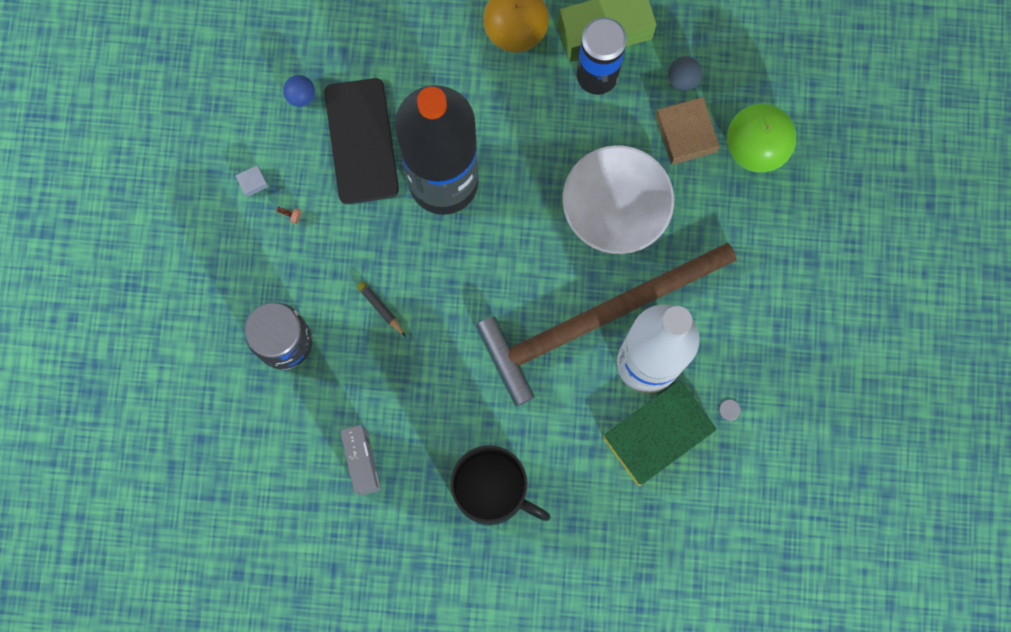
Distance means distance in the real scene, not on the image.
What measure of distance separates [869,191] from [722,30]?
0.277 m

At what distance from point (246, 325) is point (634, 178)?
20.16 inches

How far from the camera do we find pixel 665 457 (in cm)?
170.5

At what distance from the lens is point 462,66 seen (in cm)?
181.8

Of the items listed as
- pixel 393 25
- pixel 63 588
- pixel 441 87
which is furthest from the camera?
pixel 393 25

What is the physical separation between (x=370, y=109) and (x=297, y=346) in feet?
1.079

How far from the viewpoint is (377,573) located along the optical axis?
5.601 feet

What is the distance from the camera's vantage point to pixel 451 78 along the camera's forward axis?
181.5 cm

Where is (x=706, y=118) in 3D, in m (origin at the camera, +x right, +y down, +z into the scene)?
(0.250, -0.245, 1.780)

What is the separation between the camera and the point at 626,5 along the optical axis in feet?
5.839

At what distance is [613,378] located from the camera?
68.85 inches

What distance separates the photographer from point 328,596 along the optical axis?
67.02 inches

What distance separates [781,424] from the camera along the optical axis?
1740 millimetres

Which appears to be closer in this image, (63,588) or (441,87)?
(441,87)

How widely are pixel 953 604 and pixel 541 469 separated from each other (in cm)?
51.6

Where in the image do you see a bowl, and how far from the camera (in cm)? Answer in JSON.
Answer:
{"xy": [618, 199], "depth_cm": 178.4}

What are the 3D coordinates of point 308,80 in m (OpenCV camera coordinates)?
(-0.246, -0.294, 1.782)

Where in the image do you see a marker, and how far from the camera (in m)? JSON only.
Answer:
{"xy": [379, 306], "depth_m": 1.751}

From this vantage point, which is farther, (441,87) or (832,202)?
(832,202)
